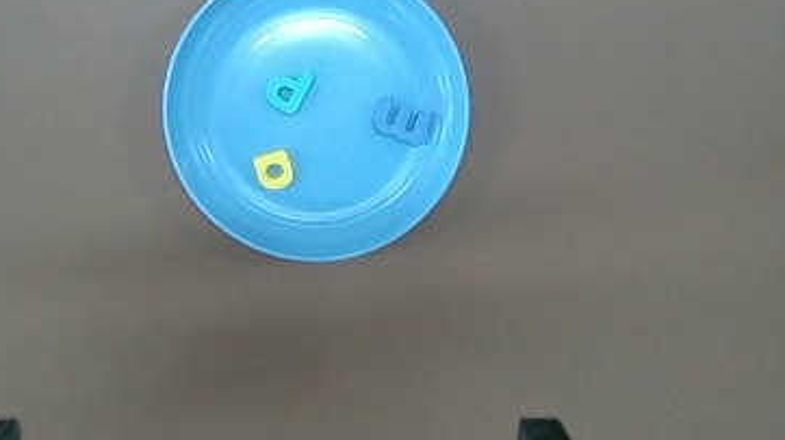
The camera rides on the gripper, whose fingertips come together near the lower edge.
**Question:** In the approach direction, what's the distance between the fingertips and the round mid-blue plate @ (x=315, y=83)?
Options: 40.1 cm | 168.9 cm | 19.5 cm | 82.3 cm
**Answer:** 40.1 cm

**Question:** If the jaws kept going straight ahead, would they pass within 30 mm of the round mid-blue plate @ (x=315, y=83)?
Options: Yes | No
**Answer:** No

